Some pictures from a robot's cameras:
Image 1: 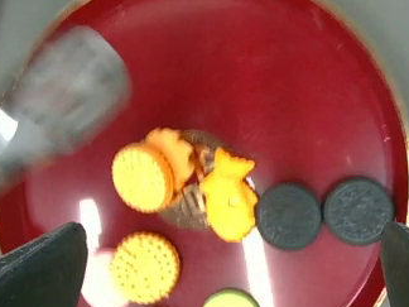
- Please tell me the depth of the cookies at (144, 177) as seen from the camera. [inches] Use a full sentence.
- The cookies at (144, 177) have a depth from the camera of 13.5 in.
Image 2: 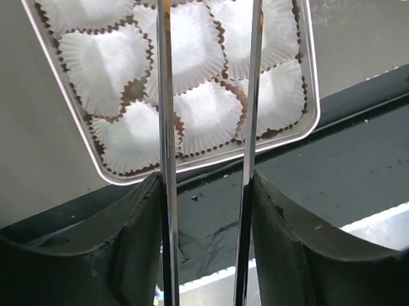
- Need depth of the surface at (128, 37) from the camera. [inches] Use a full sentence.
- The camera sees the surface at (128, 37) at a depth of 9.6 in.
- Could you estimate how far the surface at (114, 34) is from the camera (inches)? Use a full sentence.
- The surface at (114, 34) lies at roughly 9.5 in from the camera.
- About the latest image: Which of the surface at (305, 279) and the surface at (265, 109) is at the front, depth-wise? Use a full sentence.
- Between the surface at (305, 279) and the surface at (265, 109), the lens is nearest to the surface at (305, 279).
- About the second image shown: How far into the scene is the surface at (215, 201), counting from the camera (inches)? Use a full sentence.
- The picture puts the surface at (215, 201) at a depth of 13.9 in.
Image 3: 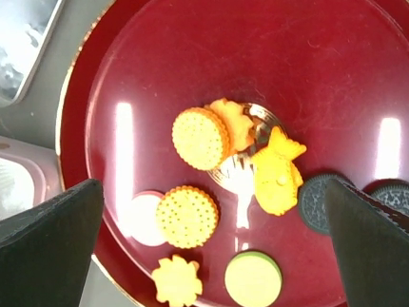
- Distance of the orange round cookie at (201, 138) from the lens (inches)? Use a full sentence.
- In camera coordinates, the orange round cookie at (201, 138) has a depth of 10.9 in.
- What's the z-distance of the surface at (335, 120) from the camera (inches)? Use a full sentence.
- The surface at (335, 120) sits 10.6 in from the camera.
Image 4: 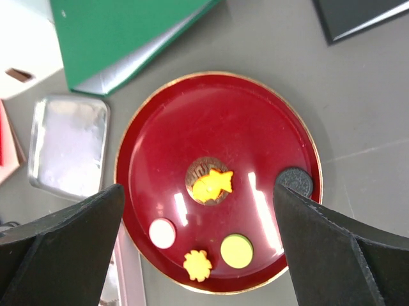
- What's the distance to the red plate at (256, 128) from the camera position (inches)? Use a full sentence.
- The red plate at (256, 128) is at a depth of 13.3 in.
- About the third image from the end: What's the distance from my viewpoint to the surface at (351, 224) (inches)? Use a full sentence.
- The z-distance from the camera to the surface at (351, 224) is 14.8 in.
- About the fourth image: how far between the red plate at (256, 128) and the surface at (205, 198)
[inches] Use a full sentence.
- Between the red plate at (256, 128) and the surface at (205, 198), the distance is 4.7 in.
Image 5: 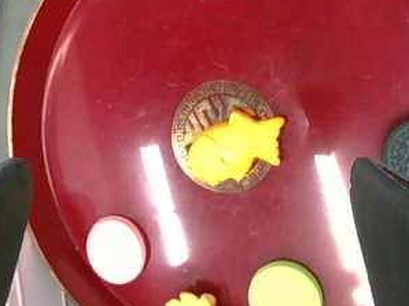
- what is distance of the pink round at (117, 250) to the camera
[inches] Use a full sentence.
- Relative to the camera, the pink round at (117, 250) sits at a depth of 14.6 in.
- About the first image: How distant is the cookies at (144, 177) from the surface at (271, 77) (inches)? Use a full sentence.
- Measured in 3D, the distance from the surface at (271, 77) to the cookies at (144, 177) is 4.4 in.
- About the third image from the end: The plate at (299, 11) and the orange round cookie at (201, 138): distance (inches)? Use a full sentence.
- Measured in 3D, the distance from the plate at (299, 11) to the orange round cookie at (201, 138) is 4.7 in.
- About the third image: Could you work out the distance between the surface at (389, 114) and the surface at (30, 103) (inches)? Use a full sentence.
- The segment joining the surface at (389, 114) and the surface at (30, 103) has a length of 11.9 in.
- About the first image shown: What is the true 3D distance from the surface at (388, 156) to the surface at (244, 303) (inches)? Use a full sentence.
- The 3D distance between the surface at (388, 156) and the surface at (244, 303) comes to 5.5 in.
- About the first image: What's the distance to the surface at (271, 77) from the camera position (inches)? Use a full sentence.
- Along the camera's viewing axis, the surface at (271, 77) is 13.6 in out.
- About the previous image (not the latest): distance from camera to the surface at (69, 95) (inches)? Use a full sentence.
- The surface at (69, 95) lies at roughly 18.6 in from the camera.
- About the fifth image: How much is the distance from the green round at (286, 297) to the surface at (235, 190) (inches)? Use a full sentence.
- The actual distance between the green round at (286, 297) and the surface at (235, 190) is close to 2.7 in.
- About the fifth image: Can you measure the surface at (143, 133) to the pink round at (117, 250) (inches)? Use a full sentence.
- The vector from the surface at (143, 133) to the pink round at (117, 250) has a length of 3.2 in.
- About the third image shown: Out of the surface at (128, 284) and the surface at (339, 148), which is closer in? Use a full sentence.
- Out of the surface at (128, 284) and the surface at (339, 148), closest to the camera is the surface at (339, 148).
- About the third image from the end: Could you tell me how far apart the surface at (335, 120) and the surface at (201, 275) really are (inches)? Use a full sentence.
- Between the surface at (335, 120) and the surface at (201, 275), the distance is 6.5 in.
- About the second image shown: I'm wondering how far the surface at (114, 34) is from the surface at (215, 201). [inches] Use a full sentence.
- The segment joining the surface at (215, 201) and the surface at (114, 34) has a length of 7.7 in.
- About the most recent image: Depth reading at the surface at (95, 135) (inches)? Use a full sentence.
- Judging by eye, the surface at (95, 135) is 14.7 in from the camera.
